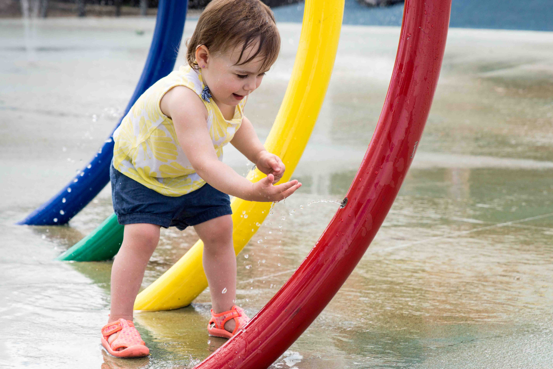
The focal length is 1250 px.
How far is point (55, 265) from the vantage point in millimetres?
5049

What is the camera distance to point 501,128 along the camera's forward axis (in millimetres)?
12553

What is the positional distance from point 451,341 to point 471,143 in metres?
7.36

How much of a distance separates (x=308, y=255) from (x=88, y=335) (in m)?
0.94

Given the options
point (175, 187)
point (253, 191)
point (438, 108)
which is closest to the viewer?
point (253, 191)

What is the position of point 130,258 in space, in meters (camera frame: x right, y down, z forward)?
(-0.42, 0.21, 3.60)

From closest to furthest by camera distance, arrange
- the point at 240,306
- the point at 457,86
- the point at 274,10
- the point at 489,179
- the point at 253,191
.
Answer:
the point at 253,191 < the point at 240,306 < the point at 489,179 < the point at 457,86 < the point at 274,10

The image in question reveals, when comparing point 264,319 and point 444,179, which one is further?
point 444,179

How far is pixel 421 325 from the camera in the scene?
403cm

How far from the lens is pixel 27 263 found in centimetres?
502

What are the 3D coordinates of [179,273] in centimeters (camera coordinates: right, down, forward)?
(-33, 30, 423)

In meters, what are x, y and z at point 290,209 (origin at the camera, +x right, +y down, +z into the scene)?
(0.08, 0.14, 6.86)

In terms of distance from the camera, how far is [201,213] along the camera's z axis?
12.3ft

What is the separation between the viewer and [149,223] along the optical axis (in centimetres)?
359

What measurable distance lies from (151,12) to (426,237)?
49.5m

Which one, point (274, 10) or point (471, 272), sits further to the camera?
point (274, 10)

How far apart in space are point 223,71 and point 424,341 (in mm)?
1091

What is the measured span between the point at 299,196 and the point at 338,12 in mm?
3259

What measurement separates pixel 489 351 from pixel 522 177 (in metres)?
5.06

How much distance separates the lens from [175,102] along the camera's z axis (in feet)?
10.9

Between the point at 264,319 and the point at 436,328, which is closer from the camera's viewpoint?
the point at 264,319

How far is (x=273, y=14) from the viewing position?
11.3 ft

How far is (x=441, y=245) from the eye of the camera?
5.77m
